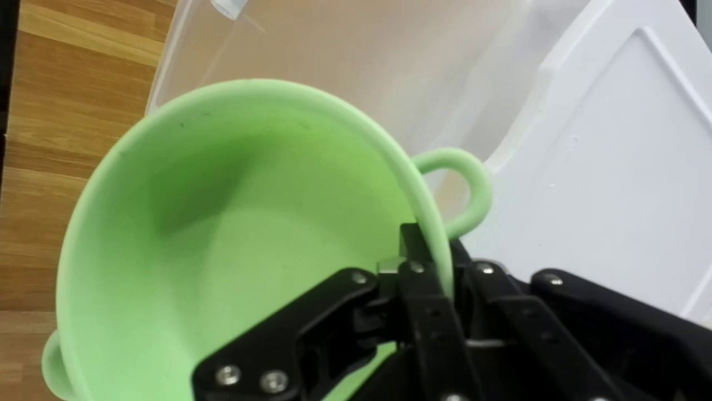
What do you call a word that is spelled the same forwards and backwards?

A word that reads the same in both directions is called a palindrome.

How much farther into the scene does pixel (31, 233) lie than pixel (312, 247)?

23.9 cm.

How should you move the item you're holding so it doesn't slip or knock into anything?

Slowly, with a firm rim grip.

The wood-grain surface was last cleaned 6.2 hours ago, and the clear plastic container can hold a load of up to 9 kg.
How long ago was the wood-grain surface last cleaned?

The wood-grain surface was last cleaned 6.2 hours ago.

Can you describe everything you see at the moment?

My black gripper is holding a light green, empty toy-like pot with looped handles by its rim. Behind it are a clear plastic container and a white plastic panel. A brown wood-grain surface shows on the left.

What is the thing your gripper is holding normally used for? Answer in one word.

Cooking

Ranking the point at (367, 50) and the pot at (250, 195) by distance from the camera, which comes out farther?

The point at (367, 50).

